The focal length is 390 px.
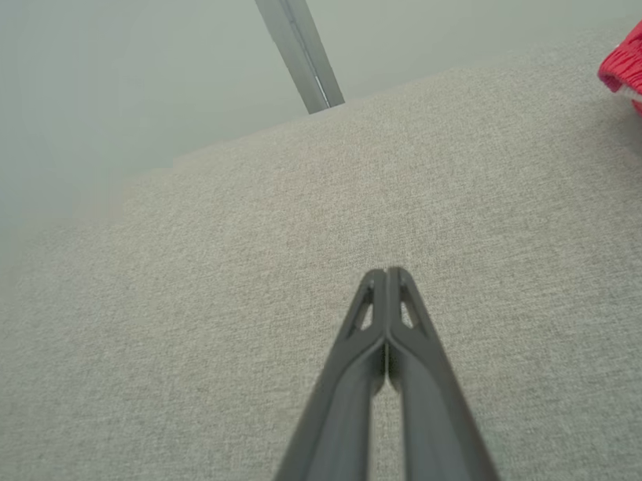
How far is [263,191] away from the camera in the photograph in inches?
12.20

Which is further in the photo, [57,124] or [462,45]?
[57,124]

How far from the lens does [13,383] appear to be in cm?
26.9

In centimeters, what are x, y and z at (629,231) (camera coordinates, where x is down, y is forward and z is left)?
(-0.4, 15.8, -14.0)

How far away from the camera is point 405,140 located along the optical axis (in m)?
0.285

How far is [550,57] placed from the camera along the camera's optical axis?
30.6 centimetres

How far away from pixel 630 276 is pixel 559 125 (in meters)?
0.124

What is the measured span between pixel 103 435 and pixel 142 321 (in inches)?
2.70

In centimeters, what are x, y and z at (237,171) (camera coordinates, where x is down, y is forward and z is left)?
(-6.2, 36.4, 7.4)

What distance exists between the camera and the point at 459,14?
1.981 ft

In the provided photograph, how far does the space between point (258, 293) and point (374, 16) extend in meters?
0.577

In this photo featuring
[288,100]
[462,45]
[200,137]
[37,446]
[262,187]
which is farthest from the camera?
[200,137]

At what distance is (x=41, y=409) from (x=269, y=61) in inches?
24.11

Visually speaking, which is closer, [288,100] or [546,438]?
[546,438]

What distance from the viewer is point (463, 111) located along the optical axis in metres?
0.288

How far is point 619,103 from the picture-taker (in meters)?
0.222

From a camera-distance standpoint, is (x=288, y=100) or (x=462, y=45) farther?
(x=288, y=100)

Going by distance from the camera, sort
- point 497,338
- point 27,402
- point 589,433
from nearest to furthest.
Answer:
1. point 589,433
2. point 497,338
3. point 27,402

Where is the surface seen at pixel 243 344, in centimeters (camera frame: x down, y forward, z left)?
(5.4, 20.6, 3.9)

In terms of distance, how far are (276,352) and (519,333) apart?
0.114m

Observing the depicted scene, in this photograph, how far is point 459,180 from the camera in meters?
0.227

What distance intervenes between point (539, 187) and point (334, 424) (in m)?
0.188

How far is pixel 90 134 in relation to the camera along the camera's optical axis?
0.826m
